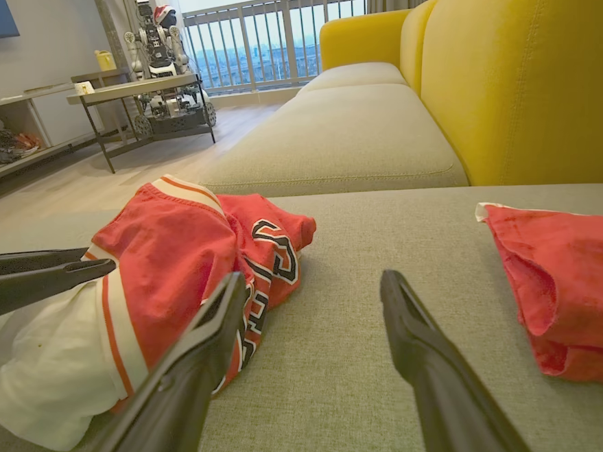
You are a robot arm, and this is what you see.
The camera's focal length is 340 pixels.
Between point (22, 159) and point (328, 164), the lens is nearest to point (328, 164).
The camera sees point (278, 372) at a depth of twenty-two centimetres.
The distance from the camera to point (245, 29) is three hundred ninety-one centimetres.
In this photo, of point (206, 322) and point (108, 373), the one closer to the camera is point (206, 322).
